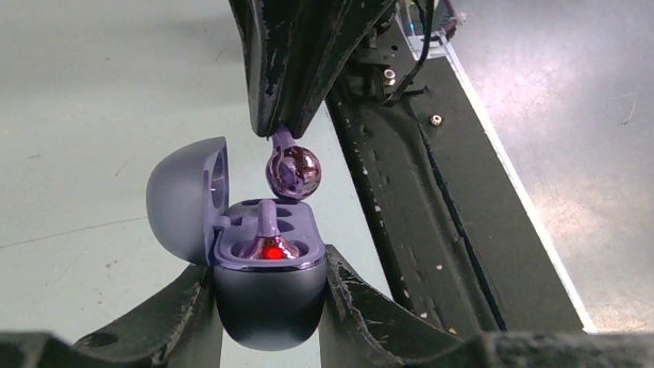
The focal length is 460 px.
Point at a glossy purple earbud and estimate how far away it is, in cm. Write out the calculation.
Pixel: (294, 164)
Opposite edges: (271, 154), (313, 192)
Apparent size = sqrt((313 - 271)^2 + (192 - 154)^2) = 57 px
Real size ≈ 1.7 cm
Depth = focal length * real size / apparent size = 460 * 1.7 / 57 = 13.7 cm
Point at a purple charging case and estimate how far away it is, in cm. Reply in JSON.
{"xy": [268, 291], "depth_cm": 10.2}
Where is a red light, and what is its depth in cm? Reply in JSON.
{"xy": [271, 252], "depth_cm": 10.5}
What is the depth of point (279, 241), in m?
0.11
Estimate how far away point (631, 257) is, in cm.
35.0
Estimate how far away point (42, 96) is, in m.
0.36
